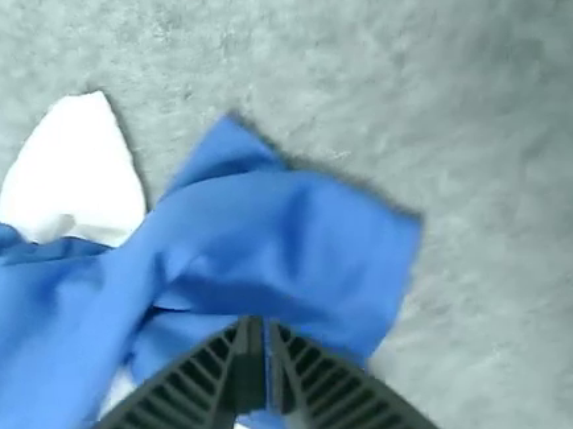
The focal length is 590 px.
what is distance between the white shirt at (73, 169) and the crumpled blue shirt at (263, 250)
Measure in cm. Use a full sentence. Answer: The distance separating the white shirt at (73, 169) and the crumpled blue shirt at (263, 250) is roughly 10.6 centimetres.
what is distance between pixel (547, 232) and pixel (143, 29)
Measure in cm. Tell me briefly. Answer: The distance separating pixel (547, 232) and pixel (143, 29) is roughly 21.5 centimetres.
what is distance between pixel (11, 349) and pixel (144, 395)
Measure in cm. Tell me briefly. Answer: The distance separating pixel (11, 349) and pixel (144, 395) is roughly 16.7 centimetres.
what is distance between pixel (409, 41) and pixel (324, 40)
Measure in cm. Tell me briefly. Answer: The distance separating pixel (409, 41) and pixel (324, 40) is roughly 3.9 centimetres.
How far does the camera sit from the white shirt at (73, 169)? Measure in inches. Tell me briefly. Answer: The depth of the white shirt at (73, 169) is 11.4 inches.
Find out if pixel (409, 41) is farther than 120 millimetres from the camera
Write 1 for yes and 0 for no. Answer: 1
